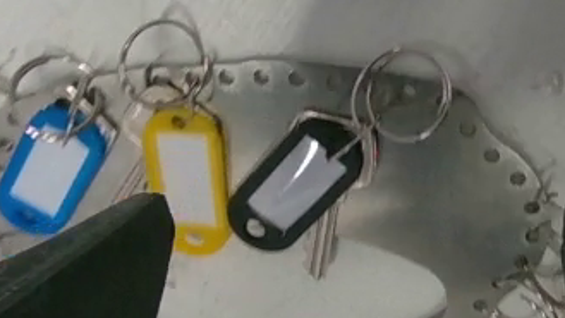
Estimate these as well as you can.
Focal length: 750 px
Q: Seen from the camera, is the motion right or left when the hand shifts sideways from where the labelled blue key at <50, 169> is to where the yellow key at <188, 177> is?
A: right
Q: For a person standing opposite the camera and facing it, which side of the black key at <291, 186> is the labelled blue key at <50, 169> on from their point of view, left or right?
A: right
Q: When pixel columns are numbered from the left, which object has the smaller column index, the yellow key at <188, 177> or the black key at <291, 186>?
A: the yellow key
